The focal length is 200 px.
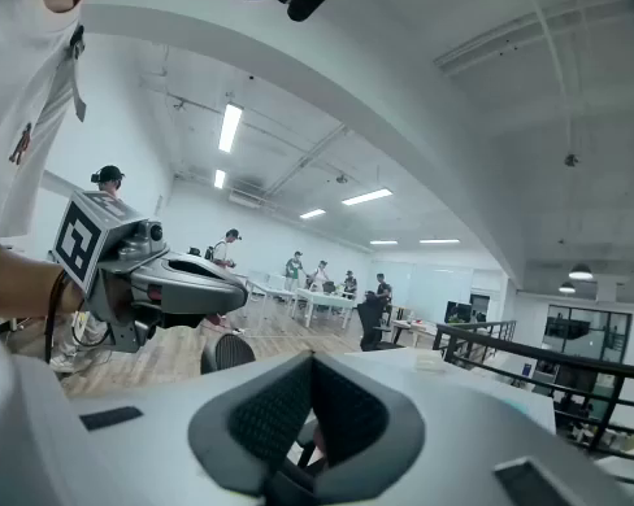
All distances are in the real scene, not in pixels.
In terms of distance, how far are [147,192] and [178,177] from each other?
5.936 feet

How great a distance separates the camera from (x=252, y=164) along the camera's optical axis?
415.4cm

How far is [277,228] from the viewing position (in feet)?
19.204

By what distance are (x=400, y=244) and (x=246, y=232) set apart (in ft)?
16.646

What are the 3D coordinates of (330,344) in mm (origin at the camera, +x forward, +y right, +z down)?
(3310, 247, 1638)

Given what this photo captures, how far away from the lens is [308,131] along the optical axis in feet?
9.384

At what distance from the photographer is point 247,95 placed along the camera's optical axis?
2.181m

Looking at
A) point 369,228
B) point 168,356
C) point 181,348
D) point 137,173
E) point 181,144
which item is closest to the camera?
point 168,356

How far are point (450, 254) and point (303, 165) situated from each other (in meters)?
4.848

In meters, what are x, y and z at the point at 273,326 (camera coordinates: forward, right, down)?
(3.588, -0.835, 1.414)

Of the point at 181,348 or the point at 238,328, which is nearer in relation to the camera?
the point at 181,348

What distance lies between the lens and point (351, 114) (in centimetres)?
97.6

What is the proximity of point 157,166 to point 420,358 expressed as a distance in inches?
212.12

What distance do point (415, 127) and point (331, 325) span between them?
446.5 centimetres

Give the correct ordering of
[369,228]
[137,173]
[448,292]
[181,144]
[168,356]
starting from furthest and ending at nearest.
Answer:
[369,228], [448,292], [181,144], [137,173], [168,356]

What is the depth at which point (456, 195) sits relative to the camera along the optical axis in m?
1.466

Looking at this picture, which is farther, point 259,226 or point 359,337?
point 259,226

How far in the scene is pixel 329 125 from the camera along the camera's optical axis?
263.3cm

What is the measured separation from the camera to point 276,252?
18.974 feet

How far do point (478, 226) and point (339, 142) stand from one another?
2439 millimetres

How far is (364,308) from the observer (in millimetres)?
2646

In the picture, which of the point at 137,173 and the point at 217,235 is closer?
the point at 137,173

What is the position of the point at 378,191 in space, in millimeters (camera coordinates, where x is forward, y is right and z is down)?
(3130, 1032, -1032)
